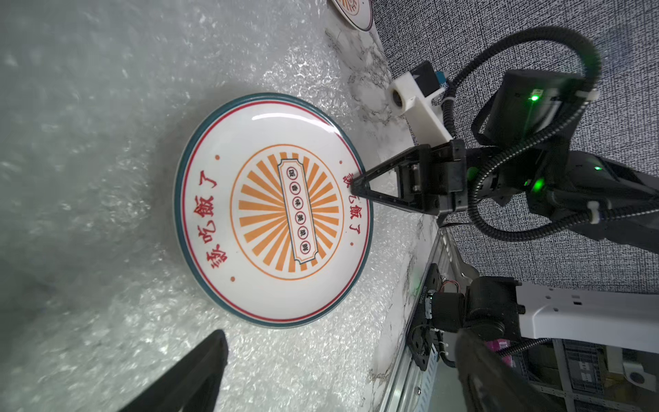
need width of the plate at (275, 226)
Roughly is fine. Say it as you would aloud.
Sixteen centimetres
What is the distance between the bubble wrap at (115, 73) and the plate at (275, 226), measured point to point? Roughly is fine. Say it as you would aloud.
Fourteen centimetres
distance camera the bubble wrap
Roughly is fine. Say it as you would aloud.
Fourteen centimetres
